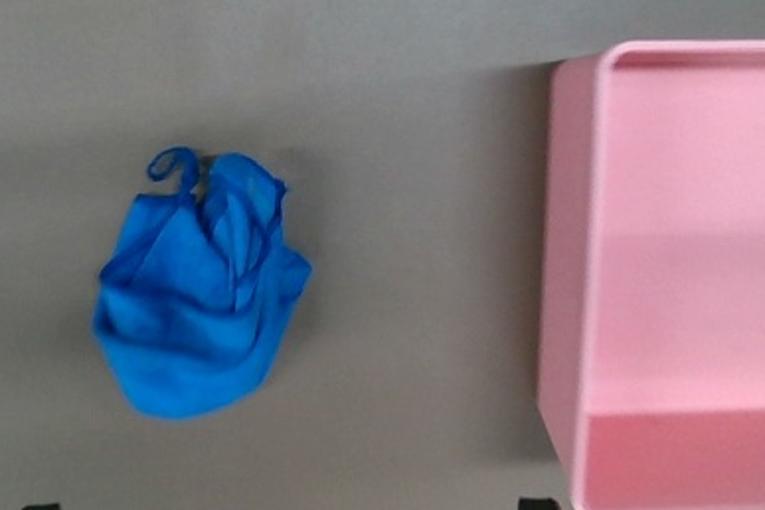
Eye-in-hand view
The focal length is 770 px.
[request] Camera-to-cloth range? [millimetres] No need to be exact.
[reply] approximately 390 millimeters
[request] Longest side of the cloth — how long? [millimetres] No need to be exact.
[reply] approximately 145 millimeters
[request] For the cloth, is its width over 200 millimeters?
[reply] nope
